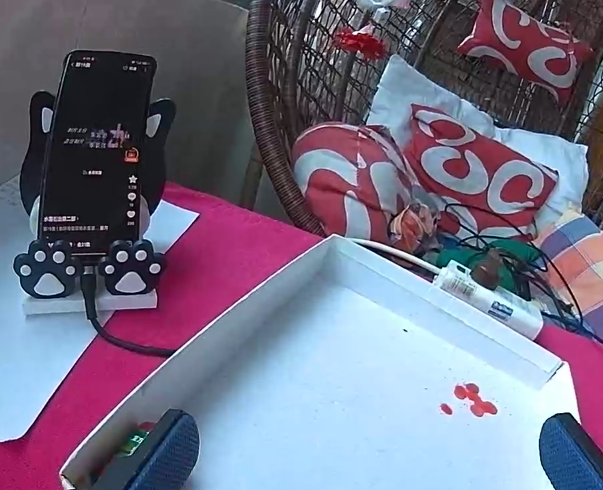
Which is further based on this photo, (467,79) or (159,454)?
(467,79)

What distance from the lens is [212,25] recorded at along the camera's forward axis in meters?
0.651

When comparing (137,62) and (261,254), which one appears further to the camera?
(261,254)

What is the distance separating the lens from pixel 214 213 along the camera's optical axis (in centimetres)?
42.3

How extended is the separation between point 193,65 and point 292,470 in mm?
658

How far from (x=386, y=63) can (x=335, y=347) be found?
766 millimetres

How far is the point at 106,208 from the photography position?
25.5 cm

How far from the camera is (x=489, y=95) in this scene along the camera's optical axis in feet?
3.127

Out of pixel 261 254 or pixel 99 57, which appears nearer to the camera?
pixel 99 57

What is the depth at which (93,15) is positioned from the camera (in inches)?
14.37

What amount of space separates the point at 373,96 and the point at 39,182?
74.7cm

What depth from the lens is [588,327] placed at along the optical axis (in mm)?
508

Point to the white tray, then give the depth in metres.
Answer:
(374,402), 0.261 metres

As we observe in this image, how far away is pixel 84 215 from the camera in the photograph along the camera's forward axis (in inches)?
9.71

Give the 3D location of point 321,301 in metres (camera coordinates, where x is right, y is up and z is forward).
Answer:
(0.016, -0.048, 0.346)

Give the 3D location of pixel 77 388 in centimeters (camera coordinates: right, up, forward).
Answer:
(-13.2, -7.5, 20.2)

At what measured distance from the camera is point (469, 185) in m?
0.799

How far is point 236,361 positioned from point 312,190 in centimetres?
26.6
